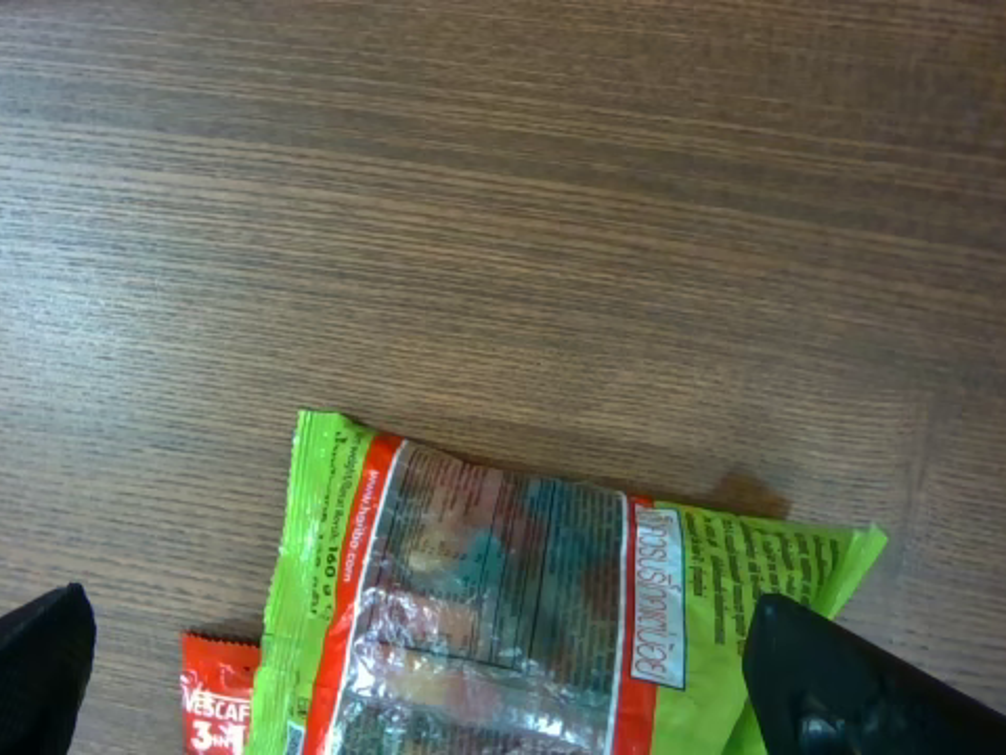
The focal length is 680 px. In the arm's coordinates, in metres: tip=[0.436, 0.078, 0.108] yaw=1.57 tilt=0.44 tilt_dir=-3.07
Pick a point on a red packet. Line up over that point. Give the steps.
Red packet: at (219, 661)
Going straight down, the gripper lands at: (431, 509)
Offset right in the image ≈ -0.066 m
Offset up in the image ≈ -0.052 m
Image right, in the arm's axes = (cos(yaw), sin(yaw)) = (cos(1.57), sin(1.57)) = (0.001, 1.000)
Image up, in the arm's axes = (-sin(yaw), cos(yaw)) = (-1.000, 0.001)
Move = offset right * image right + offset up * image up = -0.066 * (0.001, 1.000) + (-0.052) * (-1.000, 0.001) = (0.052, -0.066) m
Goal = tip + move = (0.436, 0.078) + (0.052, -0.066) = (0.488, 0.012) m
Length of the move = sqrt(0.052^2 + (-0.066)^2) = 0.084 m
Already lined up (within 0.02 m)? 0.084 >= 0.02, so no
